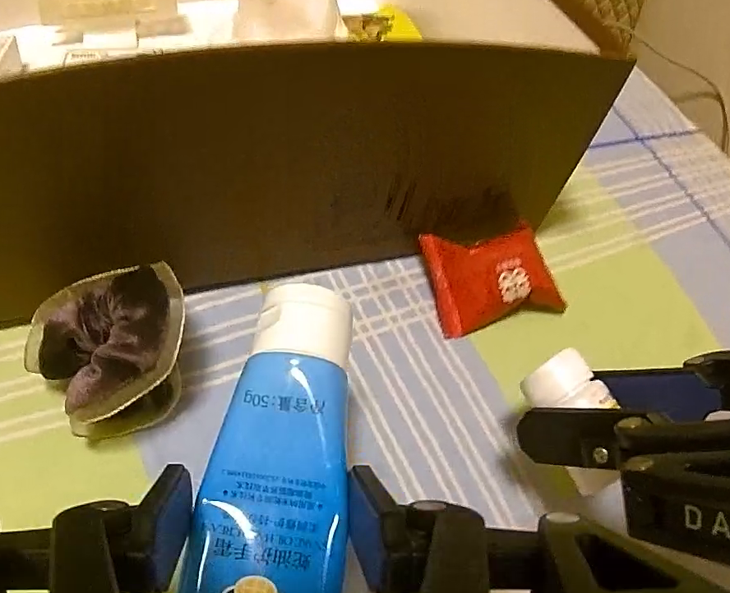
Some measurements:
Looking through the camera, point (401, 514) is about 4.4 in away.
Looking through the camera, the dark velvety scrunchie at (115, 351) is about 7.4 in away.
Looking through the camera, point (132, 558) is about 3.7 in away.
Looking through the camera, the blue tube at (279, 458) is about 5.7 in away.
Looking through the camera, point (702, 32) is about 32.1 in away.
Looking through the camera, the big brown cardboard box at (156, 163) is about 7.3 in away.
